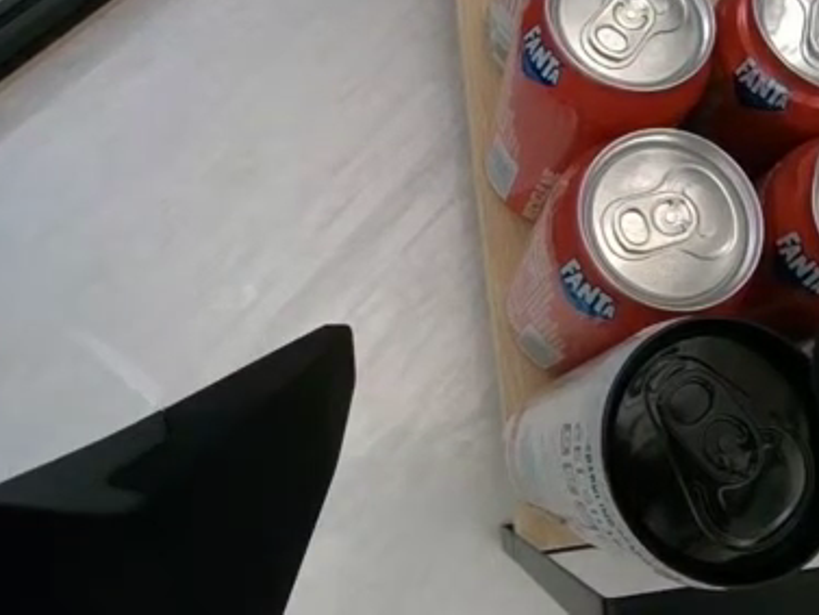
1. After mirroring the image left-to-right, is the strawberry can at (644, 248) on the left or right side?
left
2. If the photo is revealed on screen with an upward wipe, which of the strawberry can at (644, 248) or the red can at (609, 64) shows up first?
the strawberry can
